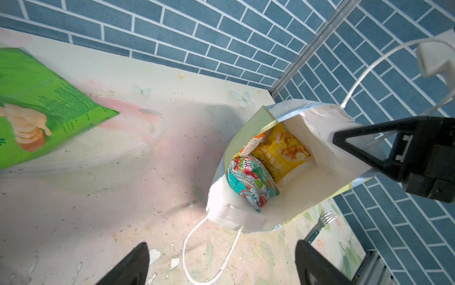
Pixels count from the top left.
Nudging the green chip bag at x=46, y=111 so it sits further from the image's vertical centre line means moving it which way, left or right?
left

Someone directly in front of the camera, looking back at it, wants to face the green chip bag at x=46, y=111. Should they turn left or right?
right

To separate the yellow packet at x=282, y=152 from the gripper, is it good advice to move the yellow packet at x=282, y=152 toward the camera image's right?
yes

